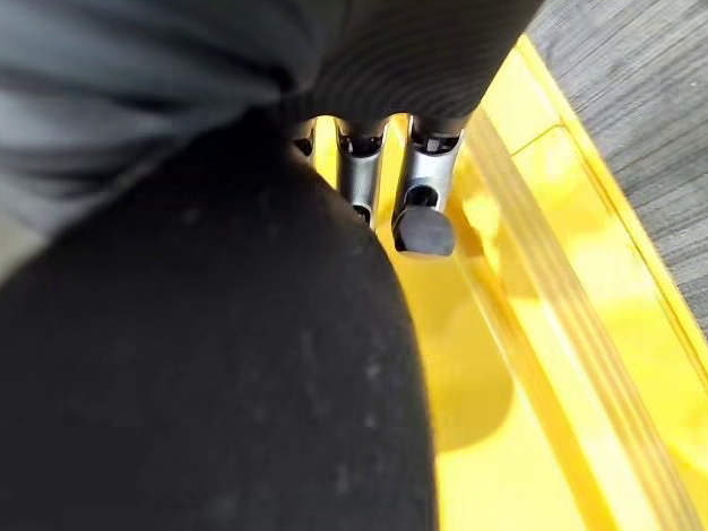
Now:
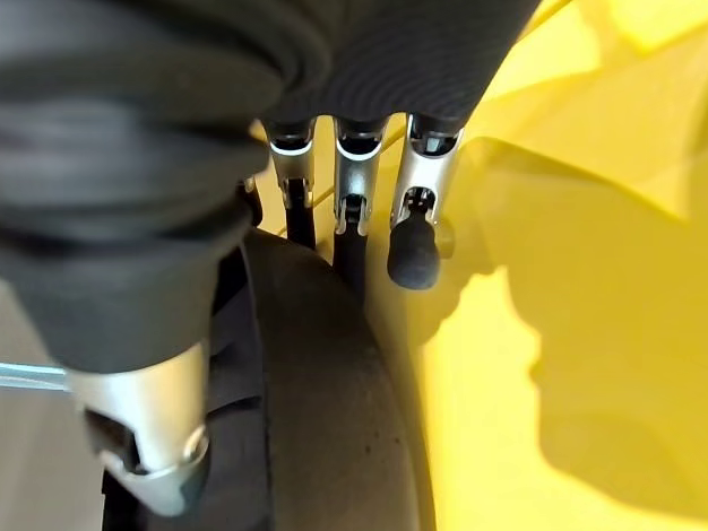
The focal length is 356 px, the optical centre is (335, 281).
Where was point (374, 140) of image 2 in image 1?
on the gripper
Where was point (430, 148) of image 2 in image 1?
on the gripper
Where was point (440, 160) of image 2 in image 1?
on the gripper
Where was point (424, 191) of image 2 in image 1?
on the gripper
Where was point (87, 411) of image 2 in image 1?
on the gripper
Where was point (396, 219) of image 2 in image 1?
on the gripper
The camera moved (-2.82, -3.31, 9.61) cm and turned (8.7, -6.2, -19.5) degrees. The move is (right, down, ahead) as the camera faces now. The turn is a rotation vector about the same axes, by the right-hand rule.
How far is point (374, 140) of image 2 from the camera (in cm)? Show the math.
Match in image 1: it moves with the camera, so can't triangulate
Depth by eye ≈ 11.2 cm
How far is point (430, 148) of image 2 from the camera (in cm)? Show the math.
Match in image 1: it moves with the camera, so can't triangulate
Depth by eye ≈ 9.8 cm
